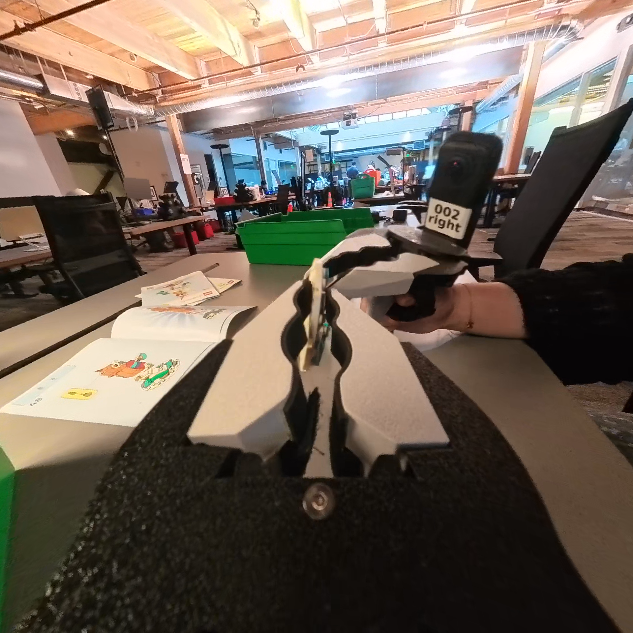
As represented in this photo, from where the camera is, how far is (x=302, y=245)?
599 millimetres

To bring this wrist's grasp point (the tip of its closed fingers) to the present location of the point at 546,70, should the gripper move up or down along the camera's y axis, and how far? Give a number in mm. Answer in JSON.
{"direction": "up", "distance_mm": 4542}

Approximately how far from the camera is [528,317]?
0.913 ft

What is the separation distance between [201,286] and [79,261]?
181.3 centimetres

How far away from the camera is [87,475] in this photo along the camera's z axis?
0.614 ft

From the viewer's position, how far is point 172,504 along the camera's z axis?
49mm

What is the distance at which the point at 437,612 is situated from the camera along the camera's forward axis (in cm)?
3.8

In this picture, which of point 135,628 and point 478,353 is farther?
point 478,353

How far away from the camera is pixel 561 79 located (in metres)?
4.686

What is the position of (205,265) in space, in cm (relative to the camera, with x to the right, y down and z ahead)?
(-29.8, -13.6, 71.3)

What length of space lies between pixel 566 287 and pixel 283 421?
13.18 inches

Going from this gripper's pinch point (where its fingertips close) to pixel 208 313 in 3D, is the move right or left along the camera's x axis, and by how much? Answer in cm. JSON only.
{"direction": "left", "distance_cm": 15.0}

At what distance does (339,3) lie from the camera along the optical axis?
4046mm

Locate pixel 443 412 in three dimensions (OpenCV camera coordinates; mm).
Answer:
(34, 26, 71)

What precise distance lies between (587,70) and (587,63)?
3.95 inches

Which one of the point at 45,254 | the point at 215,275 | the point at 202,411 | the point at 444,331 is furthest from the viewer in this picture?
the point at 45,254

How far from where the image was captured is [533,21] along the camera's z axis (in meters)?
3.847

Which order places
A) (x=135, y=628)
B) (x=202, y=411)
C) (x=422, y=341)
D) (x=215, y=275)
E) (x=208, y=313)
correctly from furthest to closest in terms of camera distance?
(x=215, y=275) > (x=208, y=313) > (x=422, y=341) > (x=202, y=411) > (x=135, y=628)

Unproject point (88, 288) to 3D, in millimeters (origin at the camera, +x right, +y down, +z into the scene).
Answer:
(-1528, -189, 1780)

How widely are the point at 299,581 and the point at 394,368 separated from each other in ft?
0.185

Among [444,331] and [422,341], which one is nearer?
[422,341]

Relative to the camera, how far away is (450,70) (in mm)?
4685

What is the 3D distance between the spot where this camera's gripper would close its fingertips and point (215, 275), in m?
0.537

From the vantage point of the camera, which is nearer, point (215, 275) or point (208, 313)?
point (208, 313)

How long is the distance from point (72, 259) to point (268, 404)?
2.271m

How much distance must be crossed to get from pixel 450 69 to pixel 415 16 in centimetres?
99.1

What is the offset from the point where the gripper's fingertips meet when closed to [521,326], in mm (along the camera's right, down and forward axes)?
(218, 26, 131)
